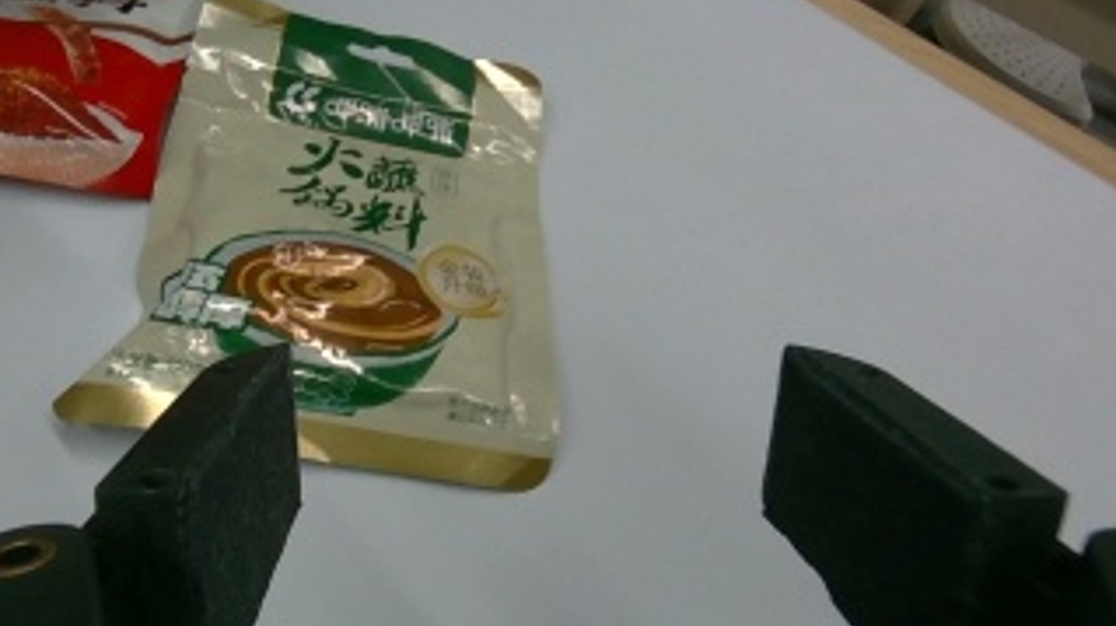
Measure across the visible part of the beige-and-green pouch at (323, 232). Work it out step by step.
True size ≈ 12.5 cm
Edge pixels: (150, 204), (547, 269)
Size in pixels = √((547 - 150)² + (269 - 204)²) = 402 px
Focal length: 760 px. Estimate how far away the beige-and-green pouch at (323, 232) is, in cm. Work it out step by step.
Depth = focal length · true size / size in pixels = 760 · 12.5 / 402 = 23.6 cm
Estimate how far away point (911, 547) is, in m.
0.075
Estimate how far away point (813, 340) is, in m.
0.254
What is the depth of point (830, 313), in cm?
26.4
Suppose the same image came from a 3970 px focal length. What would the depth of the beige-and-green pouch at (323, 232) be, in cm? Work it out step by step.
Depth = focal length · true size / size in pixels = 3970 · 12.5 / 402 = 123.4 cm
